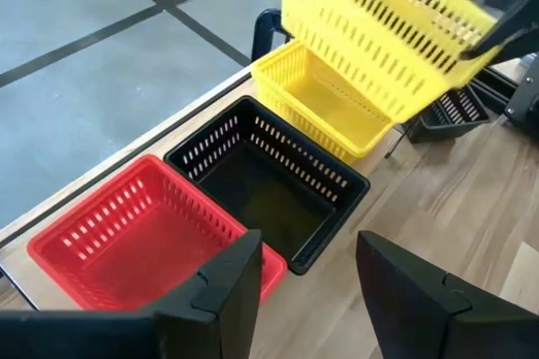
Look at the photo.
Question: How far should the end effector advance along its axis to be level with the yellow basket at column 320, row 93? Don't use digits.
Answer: sixteen inches

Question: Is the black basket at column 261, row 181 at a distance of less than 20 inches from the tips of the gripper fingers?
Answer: yes

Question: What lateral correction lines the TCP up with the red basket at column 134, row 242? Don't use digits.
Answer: left by six inches

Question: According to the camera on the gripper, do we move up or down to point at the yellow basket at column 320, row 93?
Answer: up

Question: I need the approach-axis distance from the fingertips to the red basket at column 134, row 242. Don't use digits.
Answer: eight inches

